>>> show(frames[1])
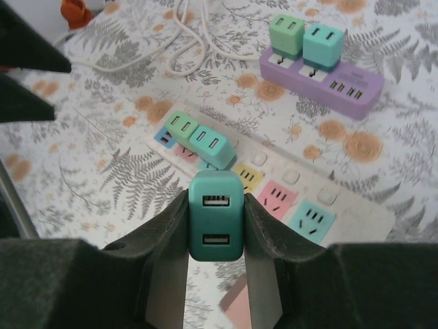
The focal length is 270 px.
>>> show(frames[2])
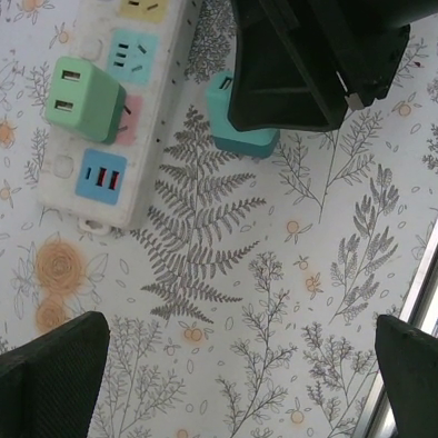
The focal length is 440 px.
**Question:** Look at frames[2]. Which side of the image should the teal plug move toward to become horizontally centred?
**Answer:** right

